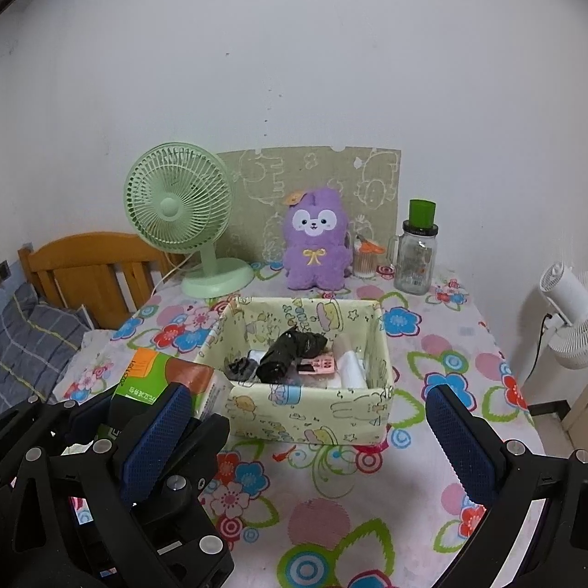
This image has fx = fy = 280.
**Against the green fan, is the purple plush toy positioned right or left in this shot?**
Right

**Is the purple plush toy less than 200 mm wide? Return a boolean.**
True

